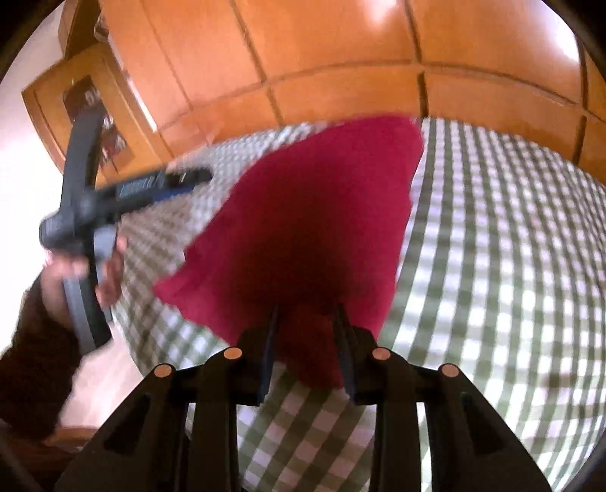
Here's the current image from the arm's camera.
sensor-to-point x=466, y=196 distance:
213mm
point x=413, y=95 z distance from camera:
332mm
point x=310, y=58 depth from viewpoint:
370mm
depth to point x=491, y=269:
155mm
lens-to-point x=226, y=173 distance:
475mm
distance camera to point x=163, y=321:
251mm
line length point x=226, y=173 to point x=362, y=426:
504mm
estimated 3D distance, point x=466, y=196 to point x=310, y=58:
423mm
